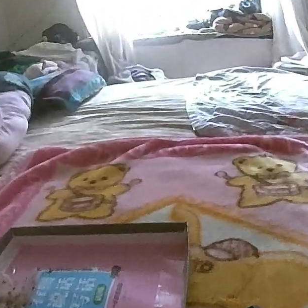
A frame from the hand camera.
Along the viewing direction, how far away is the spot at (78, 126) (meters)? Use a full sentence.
Looking through the camera, the spot at (78, 126) is about 1.13 meters away.

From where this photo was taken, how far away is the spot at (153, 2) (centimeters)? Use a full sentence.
In camera coordinates, the spot at (153, 2) has a depth of 283 centimeters.

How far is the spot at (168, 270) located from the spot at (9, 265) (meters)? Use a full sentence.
The actual distance between the spot at (168, 270) and the spot at (9, 265) is close to 0.26 meters.

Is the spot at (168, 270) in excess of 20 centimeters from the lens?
Yes.

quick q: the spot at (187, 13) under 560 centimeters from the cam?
Yes.

